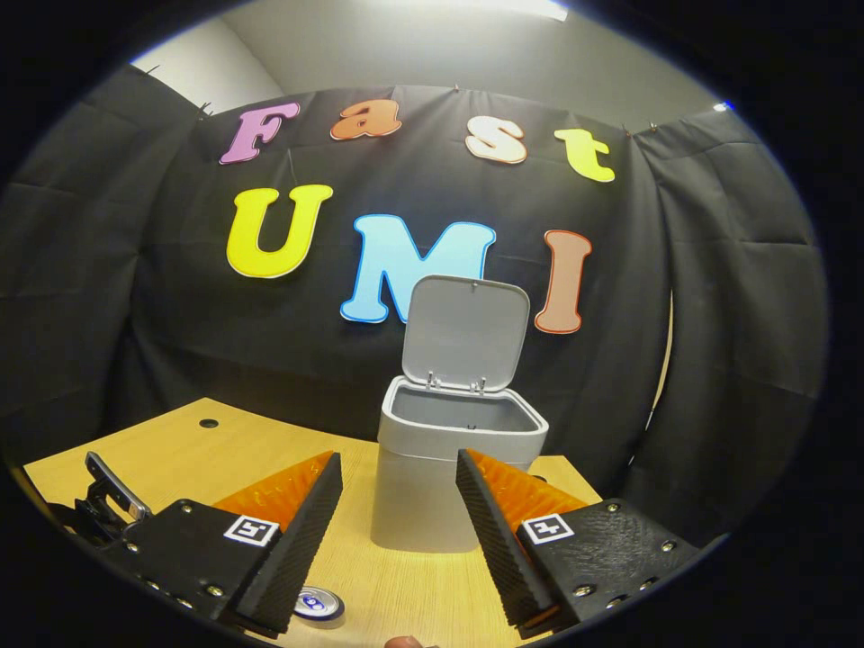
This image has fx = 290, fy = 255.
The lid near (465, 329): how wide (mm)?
189mm

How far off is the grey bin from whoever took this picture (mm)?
469mm

